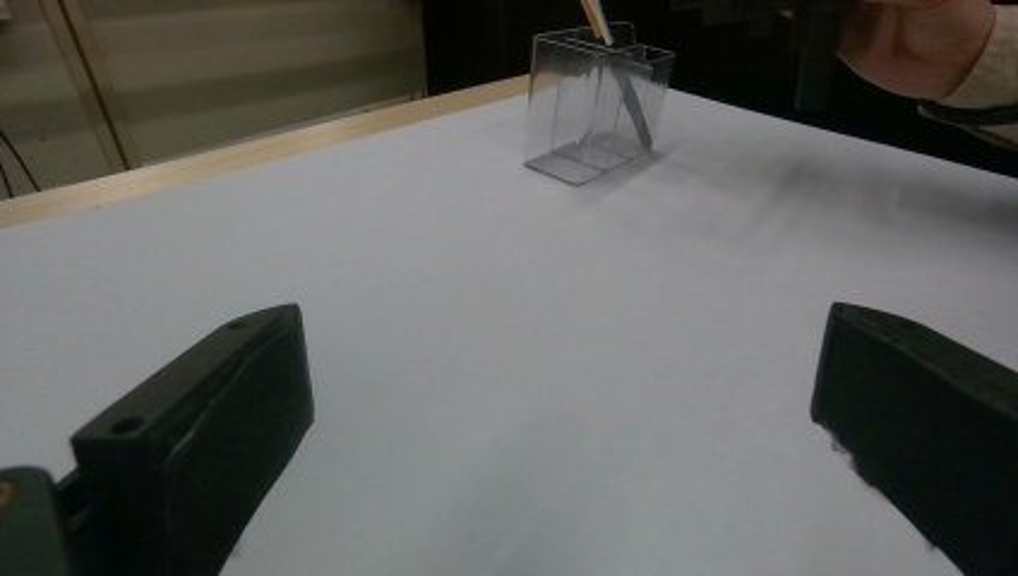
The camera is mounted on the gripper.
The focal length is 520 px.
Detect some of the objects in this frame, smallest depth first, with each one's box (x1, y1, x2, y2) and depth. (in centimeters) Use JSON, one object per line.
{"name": "clear plastic pen holder", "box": [526, 24, 675, 185], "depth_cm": 37.5}
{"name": "pen", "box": [612, 67, 653, 146], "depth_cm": 41.0}

